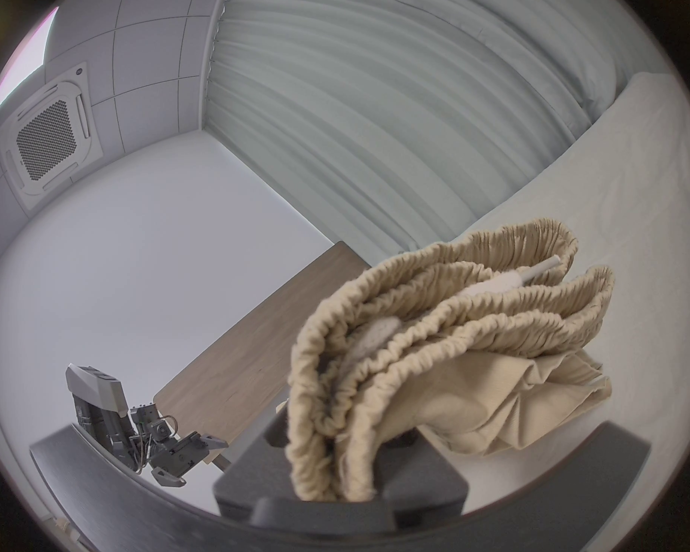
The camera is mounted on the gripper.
Query: Depth reading at the spot at [211, 290]?
A. 1.65 meters
B. 0.95 meters
Result: B
Query: How far does the camera sit from the spot at [272, 195]?
A. 1.46 meters
B. 2.26 meters
Result: A
Query: I need to know: is the spot at [236, 183] nearer the camera than the spot at [227, 315] is?
A. Yes
B. No
Result: B
